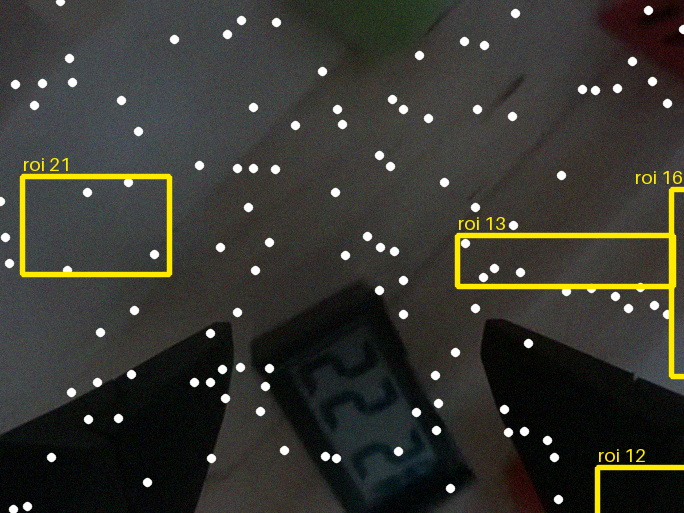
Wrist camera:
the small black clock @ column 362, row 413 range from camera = 4.7 inches
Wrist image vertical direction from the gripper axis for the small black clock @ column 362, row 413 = Down
